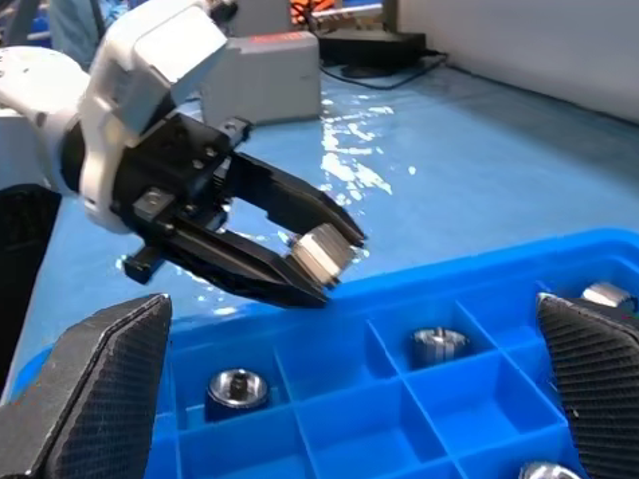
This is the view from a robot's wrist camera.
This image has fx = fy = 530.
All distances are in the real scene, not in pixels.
the spot at 483,426 / the spot at 501,462 distance - 39 millimetres
distance camera to the spot at 271,466 - 229 millimetres
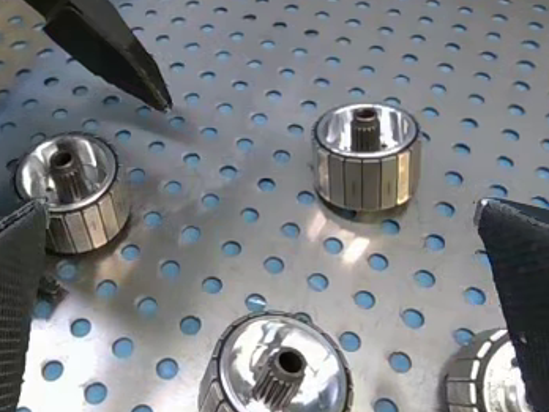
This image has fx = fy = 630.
the spot at 185,281 / the spot at 295,253 distance - 38 millimetres
distance camera to the spot at 30,299 - 90 millimetres
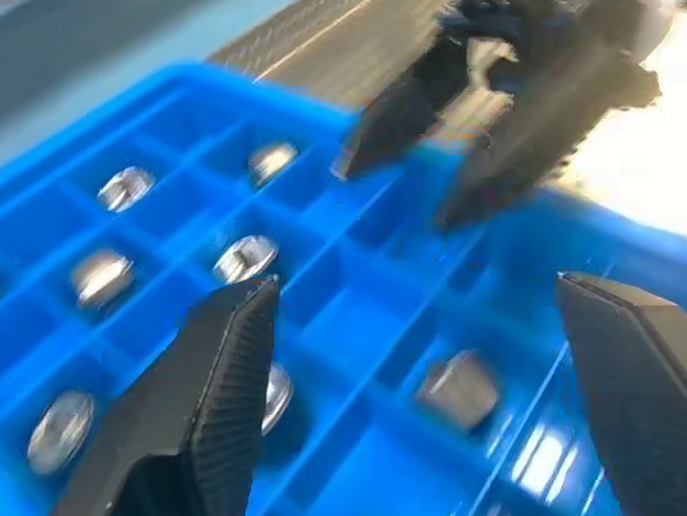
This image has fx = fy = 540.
the spot at 374,0 / the spot at 62,318 distance - 411 millimetres
distance camera to the spot at 374,0 - 508 millimetres
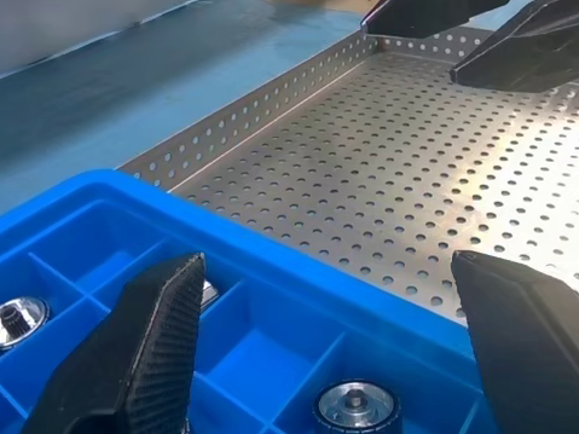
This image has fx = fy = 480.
the spot at 368,414 / the spot at 544,267 distance - 157 millimetres
distance camera to the spot at 242,120 - 406 millimetres
